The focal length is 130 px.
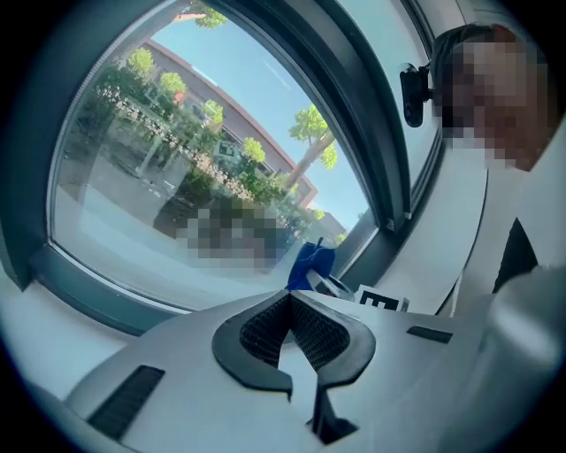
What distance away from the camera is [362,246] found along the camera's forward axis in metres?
0.530

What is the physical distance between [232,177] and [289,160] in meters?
0.132

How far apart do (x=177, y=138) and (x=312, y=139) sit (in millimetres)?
277

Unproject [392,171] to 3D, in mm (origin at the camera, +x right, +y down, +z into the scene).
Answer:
(265, -133, 268)

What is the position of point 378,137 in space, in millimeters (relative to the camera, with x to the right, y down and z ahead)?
(185, -173, 205)

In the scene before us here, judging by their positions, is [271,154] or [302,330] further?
[271,154]

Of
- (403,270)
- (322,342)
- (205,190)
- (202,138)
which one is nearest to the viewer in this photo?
(322,342)

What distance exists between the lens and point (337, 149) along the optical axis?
0.305 meters

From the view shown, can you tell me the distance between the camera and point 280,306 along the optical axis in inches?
3.54

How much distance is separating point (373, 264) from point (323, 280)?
1.293 feet

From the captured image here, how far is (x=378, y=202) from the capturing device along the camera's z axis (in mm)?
399

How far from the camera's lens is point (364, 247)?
52.3cm

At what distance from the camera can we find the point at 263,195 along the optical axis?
0.307 m

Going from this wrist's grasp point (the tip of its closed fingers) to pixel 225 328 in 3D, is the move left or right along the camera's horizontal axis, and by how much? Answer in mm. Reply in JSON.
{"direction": "left", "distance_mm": 38}

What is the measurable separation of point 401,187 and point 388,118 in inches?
8.82

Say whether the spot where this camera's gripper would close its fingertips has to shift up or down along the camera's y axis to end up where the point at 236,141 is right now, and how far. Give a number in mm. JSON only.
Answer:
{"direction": "up", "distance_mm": 214}

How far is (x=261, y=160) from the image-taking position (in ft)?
0.867

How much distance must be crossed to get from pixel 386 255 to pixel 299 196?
17.64 inches

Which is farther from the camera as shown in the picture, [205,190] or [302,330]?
[205,190]

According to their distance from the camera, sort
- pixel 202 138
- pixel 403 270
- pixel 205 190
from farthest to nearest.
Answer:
pixel 403 270 > pixel 205 190 > pixel 202 138

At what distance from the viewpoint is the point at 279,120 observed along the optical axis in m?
0.228

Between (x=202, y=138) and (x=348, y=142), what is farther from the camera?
(x=348, y=142)

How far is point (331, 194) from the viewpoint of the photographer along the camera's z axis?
0.382m

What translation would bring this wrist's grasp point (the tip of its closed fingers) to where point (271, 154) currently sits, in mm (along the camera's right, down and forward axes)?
(-37, -203, 155)

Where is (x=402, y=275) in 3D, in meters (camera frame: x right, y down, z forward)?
(0.467, 0.204, 0.413)

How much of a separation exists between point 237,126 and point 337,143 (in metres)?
0.236

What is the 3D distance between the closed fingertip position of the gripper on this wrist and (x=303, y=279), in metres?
0.188
